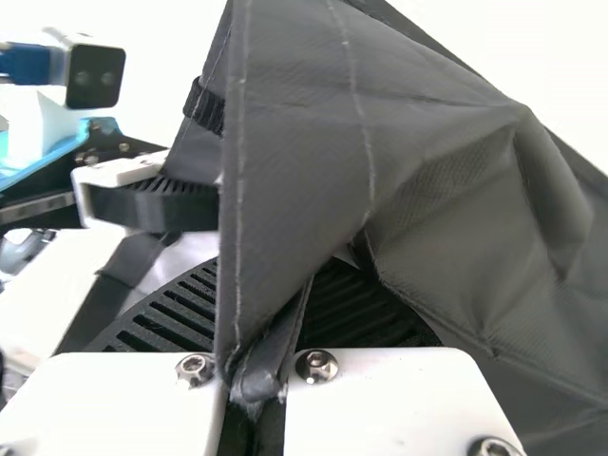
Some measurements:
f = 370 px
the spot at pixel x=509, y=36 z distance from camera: 44.2 cm
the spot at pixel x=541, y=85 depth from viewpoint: 46.7 cm
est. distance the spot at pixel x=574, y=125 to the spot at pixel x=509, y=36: 14.8 cm
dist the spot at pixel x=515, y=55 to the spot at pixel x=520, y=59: 0.8 cm
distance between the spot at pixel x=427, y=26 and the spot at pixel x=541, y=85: 16.5 cm
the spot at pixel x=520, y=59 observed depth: 45.6 cm
